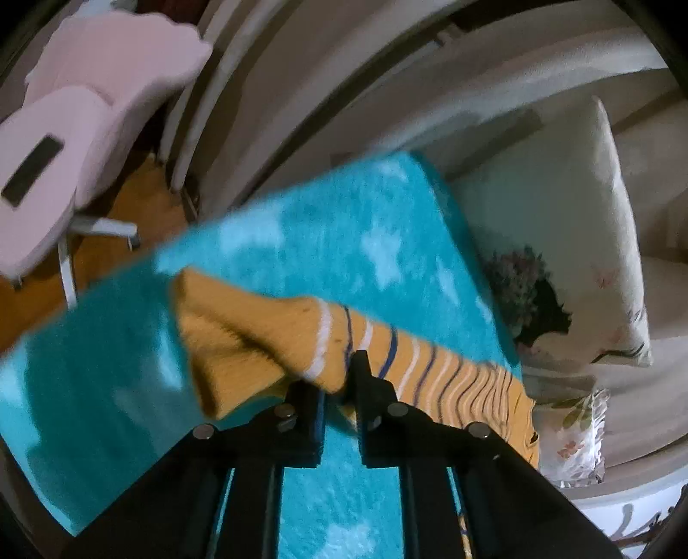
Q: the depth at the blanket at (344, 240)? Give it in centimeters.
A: about 16.8 centimeters
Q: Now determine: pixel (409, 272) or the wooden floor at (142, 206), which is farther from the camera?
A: the wooden floor at (142, 206)
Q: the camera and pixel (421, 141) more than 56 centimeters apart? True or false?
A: false
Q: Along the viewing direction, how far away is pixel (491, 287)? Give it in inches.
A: about 12.8 inches
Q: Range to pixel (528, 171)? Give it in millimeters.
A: about 208 millimeters
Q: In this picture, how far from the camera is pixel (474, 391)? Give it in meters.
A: about 0.225 meters
